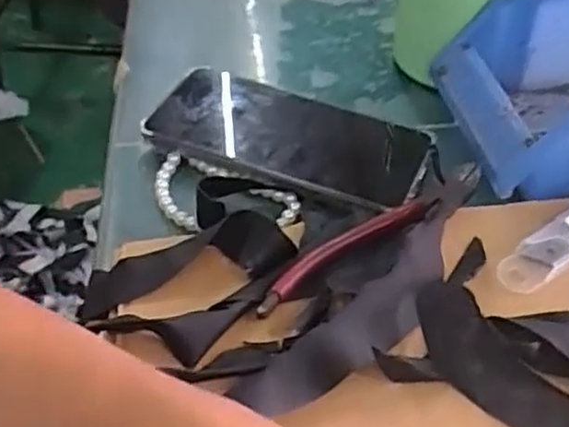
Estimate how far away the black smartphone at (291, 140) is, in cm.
41.9
